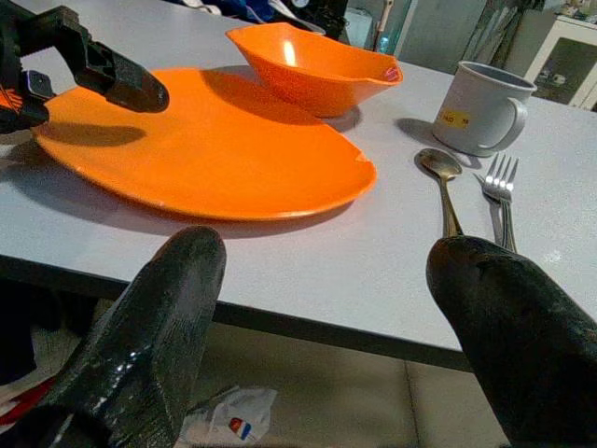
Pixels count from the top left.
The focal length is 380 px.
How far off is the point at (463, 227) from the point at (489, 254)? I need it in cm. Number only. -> 21
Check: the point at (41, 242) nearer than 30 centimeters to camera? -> Yes
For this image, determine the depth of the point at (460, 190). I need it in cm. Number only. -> 33
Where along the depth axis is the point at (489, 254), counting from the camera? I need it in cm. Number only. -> 8
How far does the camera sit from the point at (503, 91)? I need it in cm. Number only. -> 36
